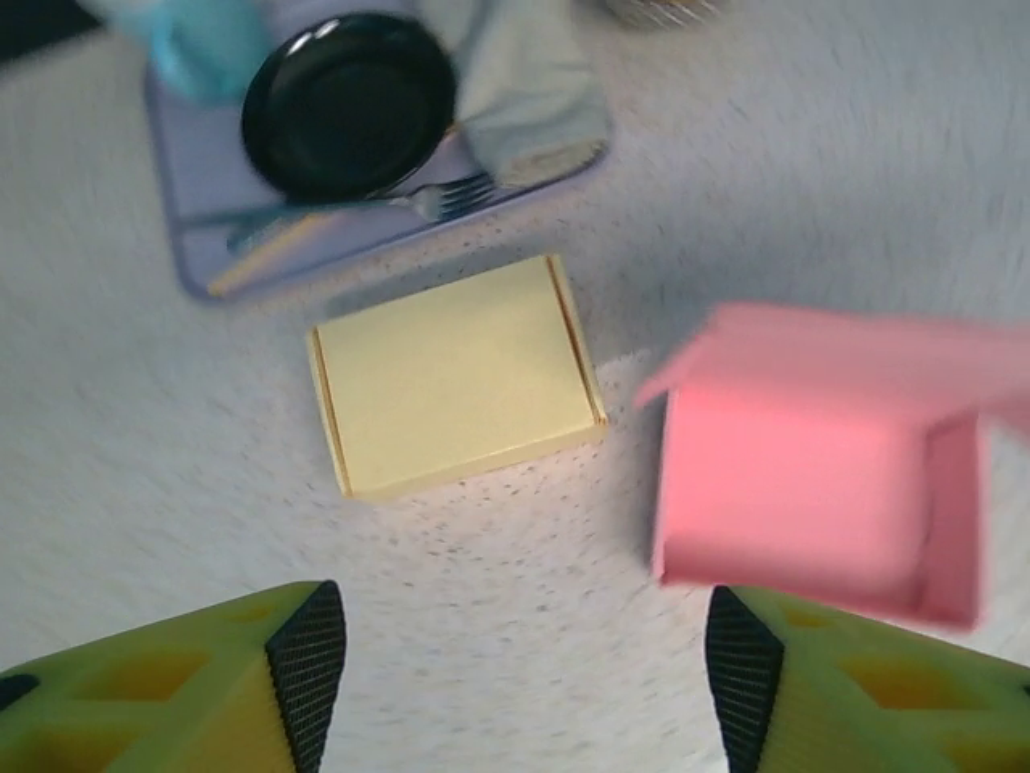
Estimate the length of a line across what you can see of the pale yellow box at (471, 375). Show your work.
Physical size ≈ 15.1 cm
Endpoints: (322, 418), (582, 344)
Size in pixels = sqrt((582 - 322)^2 + (418 - 344)^2) = 270 px
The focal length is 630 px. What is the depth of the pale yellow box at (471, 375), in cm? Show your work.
Distance = focal length * physical size / size in pixels = 630 * 15.1 / 270 = 35.2 cm
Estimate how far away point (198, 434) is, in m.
0.409
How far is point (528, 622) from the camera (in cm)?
35.8
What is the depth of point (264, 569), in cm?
38.6
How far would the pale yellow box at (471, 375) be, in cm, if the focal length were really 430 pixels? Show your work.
Distance = focal length * physical size / size in pixels = 430 * 15.1 / 270 = 24.0 cm
